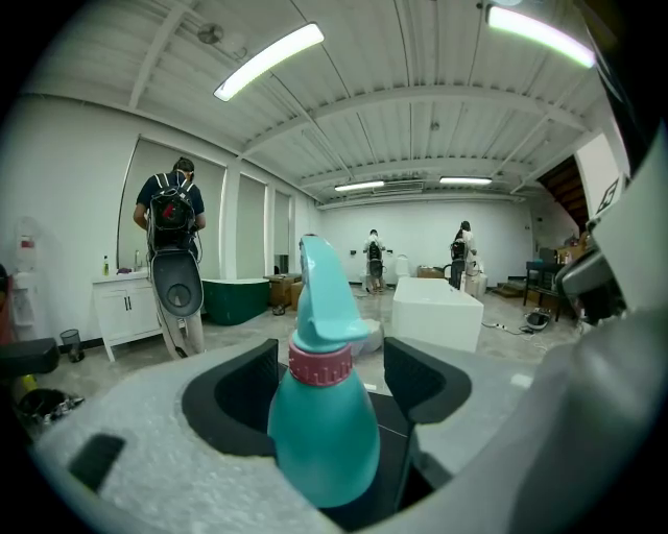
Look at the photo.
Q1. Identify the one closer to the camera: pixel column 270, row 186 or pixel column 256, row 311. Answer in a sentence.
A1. Looking at pixel column 270, row 186 and pixel column 256, row 311, what sits nearer the lens is pixel column 256, row 311.

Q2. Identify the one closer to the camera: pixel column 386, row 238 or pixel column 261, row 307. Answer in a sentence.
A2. Looking at pixel column 386, row 238 and pixel column 261, row 307, what sits nearer the lens is pixel column 261, row 307.

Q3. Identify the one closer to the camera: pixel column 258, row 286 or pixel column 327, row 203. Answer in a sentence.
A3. Looking at pixel column 258, row 286 and pixel column 327, row 203, what sits nearer the lens is pixel column 258, row 286.

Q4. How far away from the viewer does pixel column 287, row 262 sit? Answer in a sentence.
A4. The distance from the camera to pixel column 287, row 262 is 4.09m.

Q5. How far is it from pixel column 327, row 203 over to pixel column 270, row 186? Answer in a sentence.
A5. Measured point to point, pixel column 327, row 203 and pixel column 270, row 186 are 2.07m apart.

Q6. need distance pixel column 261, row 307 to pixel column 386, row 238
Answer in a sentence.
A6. As the crow flies, pixel column 261, row 307 to pixel column 386, row 238 is 3.57m.

